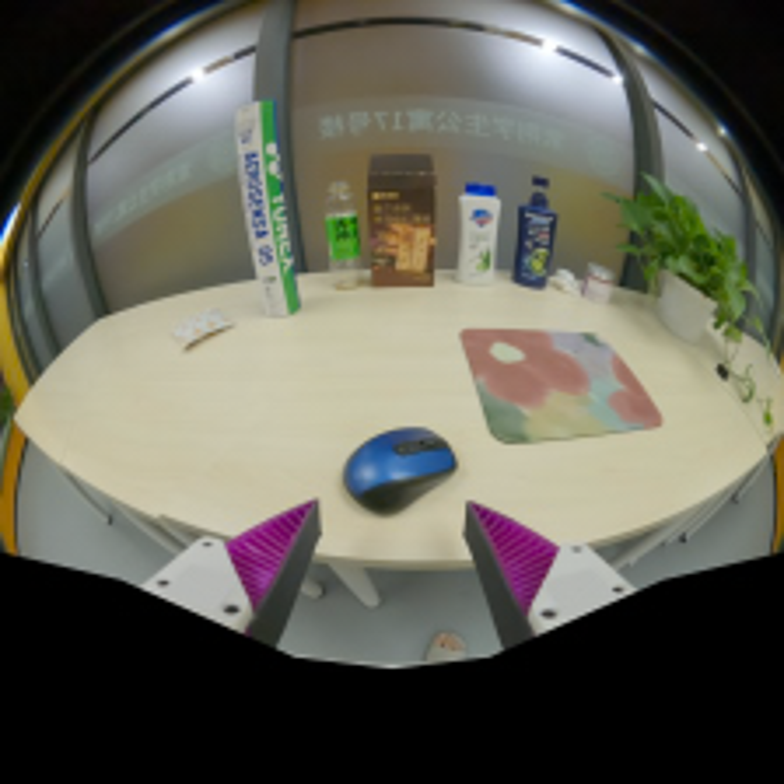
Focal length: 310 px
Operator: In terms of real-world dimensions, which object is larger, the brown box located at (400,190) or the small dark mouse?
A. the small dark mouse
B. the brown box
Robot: B
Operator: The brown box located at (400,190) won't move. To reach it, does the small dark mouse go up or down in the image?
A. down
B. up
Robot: B
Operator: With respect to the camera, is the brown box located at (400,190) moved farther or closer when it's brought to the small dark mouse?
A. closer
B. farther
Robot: A
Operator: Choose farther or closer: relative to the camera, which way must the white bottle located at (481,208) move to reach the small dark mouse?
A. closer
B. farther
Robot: A
